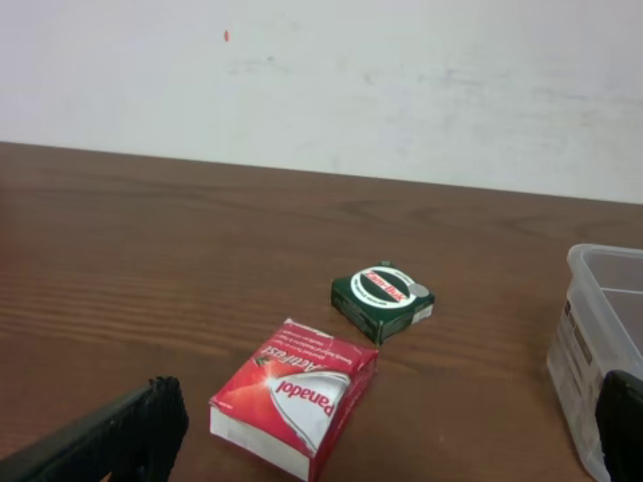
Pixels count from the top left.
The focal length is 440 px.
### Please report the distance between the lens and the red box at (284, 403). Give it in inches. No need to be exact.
approx. 10in

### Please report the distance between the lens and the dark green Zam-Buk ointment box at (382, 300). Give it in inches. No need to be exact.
approx. 14in

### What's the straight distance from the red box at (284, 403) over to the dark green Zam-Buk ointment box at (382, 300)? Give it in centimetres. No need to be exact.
approx. 12cm

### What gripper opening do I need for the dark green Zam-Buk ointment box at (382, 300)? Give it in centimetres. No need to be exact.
approx. 6cm

